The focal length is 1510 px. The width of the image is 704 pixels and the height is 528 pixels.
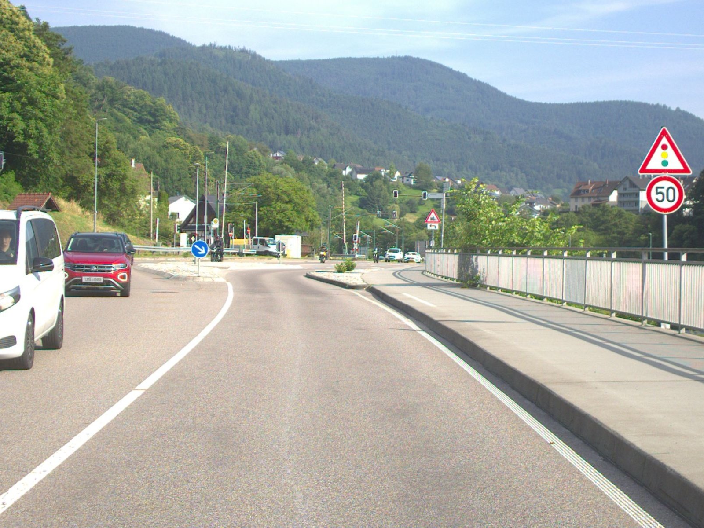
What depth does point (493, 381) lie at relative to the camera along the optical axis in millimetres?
16092

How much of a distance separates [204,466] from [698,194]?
48.5 feet

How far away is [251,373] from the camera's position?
652 inches

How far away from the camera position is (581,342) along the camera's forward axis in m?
19.2

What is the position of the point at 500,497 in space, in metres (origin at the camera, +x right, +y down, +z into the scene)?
(0.88, 1.37, 8.89)

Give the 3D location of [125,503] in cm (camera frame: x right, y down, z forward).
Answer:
(-129, 135, 859)

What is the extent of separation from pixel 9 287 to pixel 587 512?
10.2m

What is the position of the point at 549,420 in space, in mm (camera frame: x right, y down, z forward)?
(1666, 1316, 12737)

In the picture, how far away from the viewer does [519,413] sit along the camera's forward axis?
13.1m

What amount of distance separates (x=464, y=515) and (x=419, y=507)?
350 mm

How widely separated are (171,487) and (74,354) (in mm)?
9906

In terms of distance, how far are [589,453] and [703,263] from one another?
10441 millimetres

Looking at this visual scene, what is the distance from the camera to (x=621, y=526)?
7929mm

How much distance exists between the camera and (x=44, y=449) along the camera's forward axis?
10.6 metres

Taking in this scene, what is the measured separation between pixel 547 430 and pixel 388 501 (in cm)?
357

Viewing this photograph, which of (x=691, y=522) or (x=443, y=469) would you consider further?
(x=443, y=469)

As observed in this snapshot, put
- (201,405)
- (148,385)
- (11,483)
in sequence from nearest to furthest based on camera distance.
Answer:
(11,483) → (201,405) → (148,385)

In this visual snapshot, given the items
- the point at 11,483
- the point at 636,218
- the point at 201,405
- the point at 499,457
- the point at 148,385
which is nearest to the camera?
the point at 11,483

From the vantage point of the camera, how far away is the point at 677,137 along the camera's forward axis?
23257 millimetres

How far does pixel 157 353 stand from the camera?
747 inches

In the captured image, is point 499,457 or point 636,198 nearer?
point 499,457

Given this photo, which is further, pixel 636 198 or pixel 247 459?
pixel 636 198

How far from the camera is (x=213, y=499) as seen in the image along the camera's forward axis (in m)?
8.82
